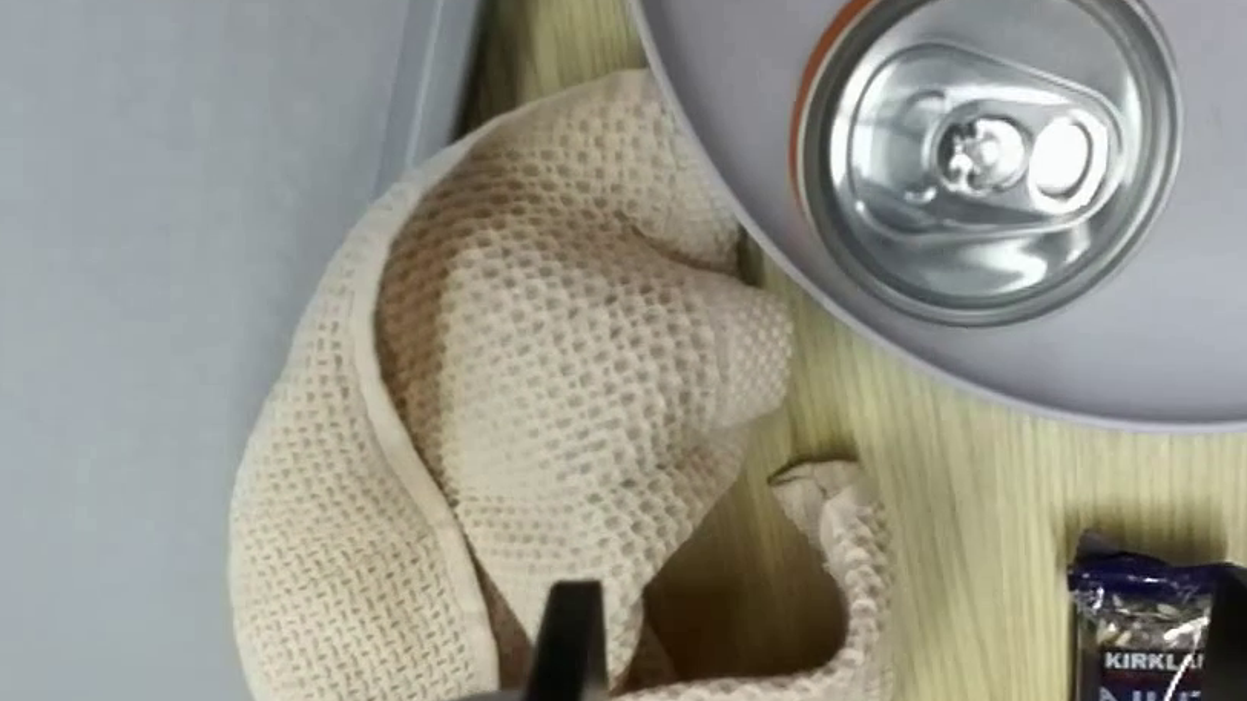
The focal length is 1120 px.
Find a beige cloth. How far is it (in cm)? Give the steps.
Pixel: (539, 365)
Opposite edges: (279, 379), (868, 490)
Span in the image = sqrt((868 - 279)**2 + (490 - 379)**2) = 599 px
Actual span ~ 14.1 cm
Depth = focal length * actual span / span in the image = 1120 * 14.1 / 599 = 26.4 cm
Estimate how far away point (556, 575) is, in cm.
27.0
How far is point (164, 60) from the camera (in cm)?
27.2
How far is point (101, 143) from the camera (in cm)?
28.4
